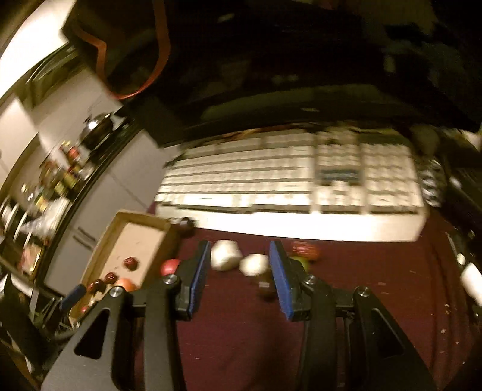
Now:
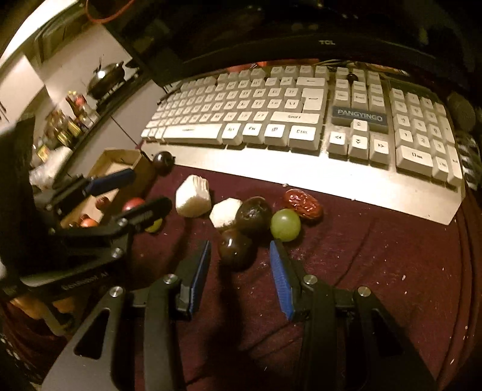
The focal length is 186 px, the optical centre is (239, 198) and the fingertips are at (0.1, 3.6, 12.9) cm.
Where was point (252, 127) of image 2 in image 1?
[260, 197]
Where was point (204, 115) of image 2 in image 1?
[216, 185]
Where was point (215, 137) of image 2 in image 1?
[231, 205]
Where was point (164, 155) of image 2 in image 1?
[188, 220]
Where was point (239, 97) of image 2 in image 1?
[243, 168]
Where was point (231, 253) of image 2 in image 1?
[259, 294]
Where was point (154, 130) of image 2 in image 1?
[171, 196]
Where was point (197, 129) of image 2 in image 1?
[214, 198]
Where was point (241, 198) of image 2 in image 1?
[261, 252]
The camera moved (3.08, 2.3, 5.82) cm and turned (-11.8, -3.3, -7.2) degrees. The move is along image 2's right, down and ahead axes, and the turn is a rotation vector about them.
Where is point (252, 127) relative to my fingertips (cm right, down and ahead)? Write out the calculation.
Match in image 1: (260, 197)
Lens distortion: too large to triangulate
Depth by eye ≈ 16.5 cm
Right of the camera ≈ 1.2 cm
Down from the camera ≈ -6.6 cm
Offset = (right, down, depth) - fingertips = (1.2, -6.6, 16.5) - (0.1, 3.6, 12.9) = (1.1, -10.2, 3.6) cm
Between the fingers? no
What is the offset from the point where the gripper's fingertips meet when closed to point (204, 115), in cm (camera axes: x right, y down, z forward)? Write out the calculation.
Match in image 1: (216, 185)
Lens distortion: too large to triangulate
Depth by eye ≈ 20.8 cm
Right of the camera ≈ -4.3 cm
Down from the camera ≈ -10.1 cm
Offset = (right, down, depth) - fingertips = (-4.3, -10.1, 20.8) - (0.1, 3.6, 12.9) = (-4.4, -13.7, 7.9) cm
Between the fingers? no
